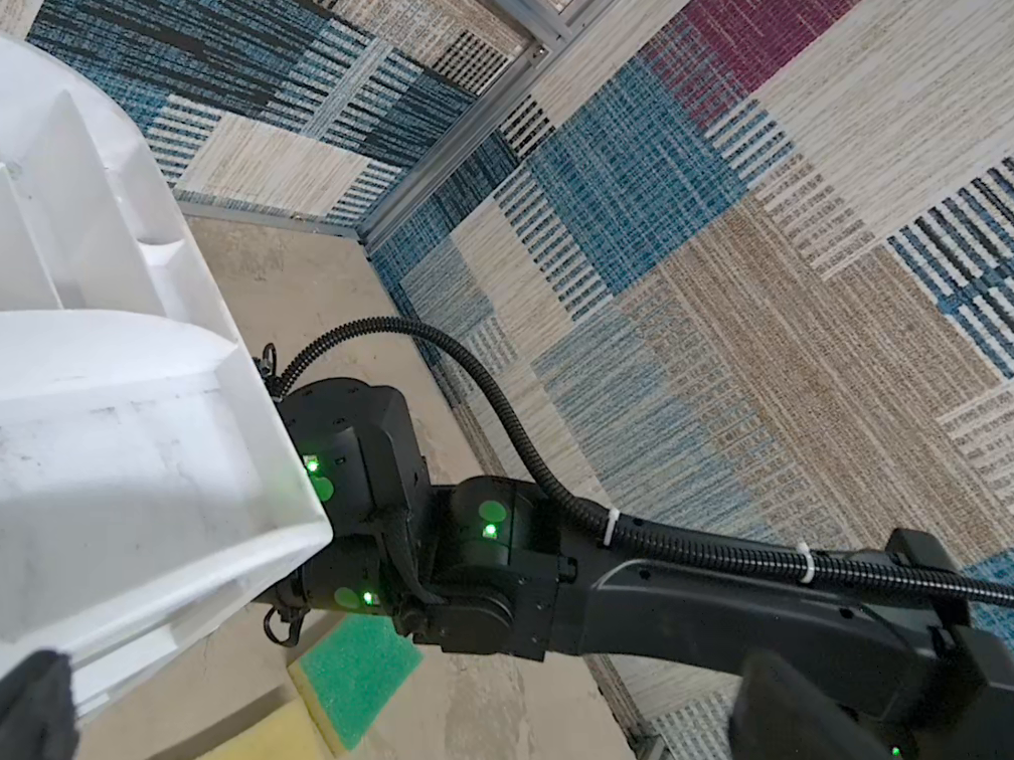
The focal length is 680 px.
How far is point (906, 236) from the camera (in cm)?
68.0
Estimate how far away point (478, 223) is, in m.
0.95
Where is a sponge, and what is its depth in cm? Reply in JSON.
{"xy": [359, 665], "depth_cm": 54.6}
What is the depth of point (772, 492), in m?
0.75
